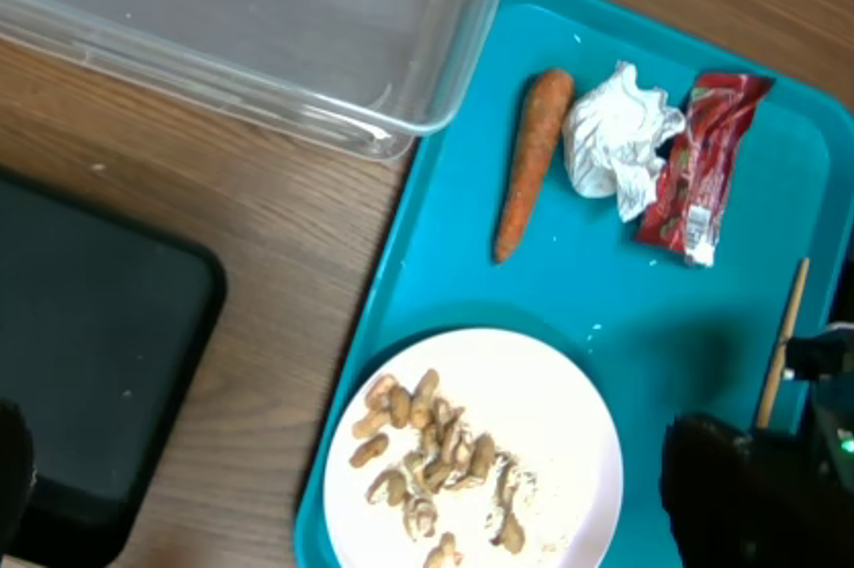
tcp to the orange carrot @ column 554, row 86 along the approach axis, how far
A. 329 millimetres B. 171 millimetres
A.
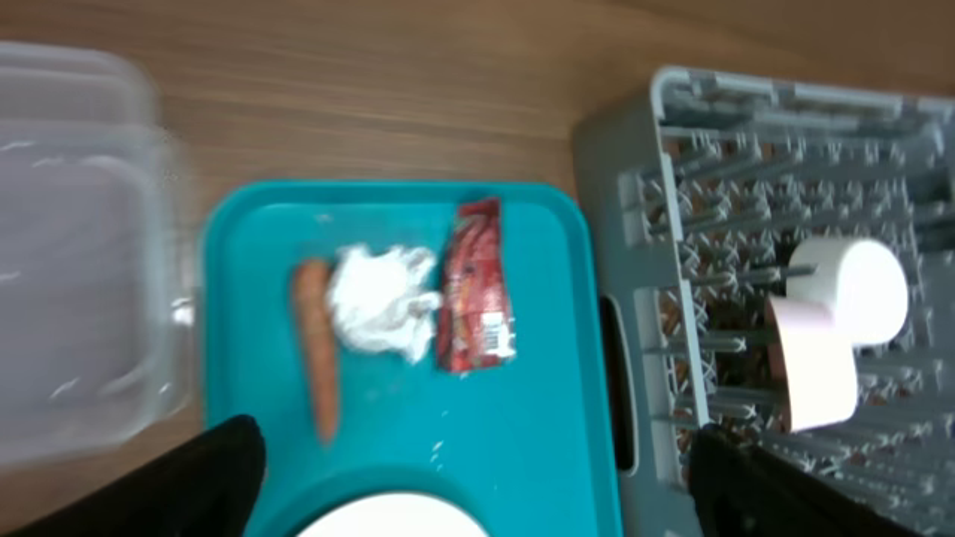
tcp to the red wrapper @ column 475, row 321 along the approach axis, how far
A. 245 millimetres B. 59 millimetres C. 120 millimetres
A.
